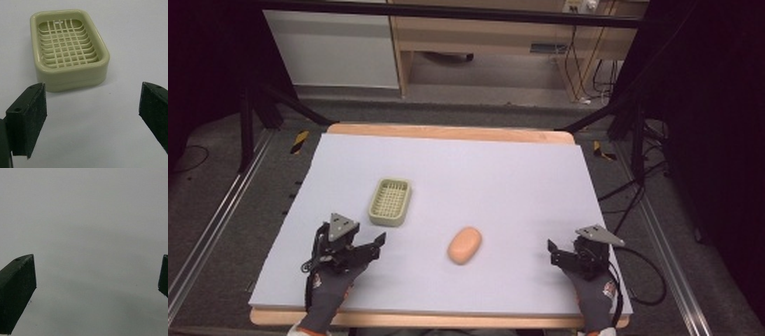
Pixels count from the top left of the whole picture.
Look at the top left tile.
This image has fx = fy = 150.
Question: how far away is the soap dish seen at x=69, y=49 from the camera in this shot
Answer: 20.3 centimeters.

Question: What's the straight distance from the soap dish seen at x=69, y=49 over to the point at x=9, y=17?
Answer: 14.4 centimeters.

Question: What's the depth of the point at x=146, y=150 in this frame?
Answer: 14.5 centimeters.

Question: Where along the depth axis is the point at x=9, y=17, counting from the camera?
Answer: 25.9 centimeters.

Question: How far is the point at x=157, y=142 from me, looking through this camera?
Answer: 15.0 centimeters.

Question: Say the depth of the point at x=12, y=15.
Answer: 26.3 centimeters.

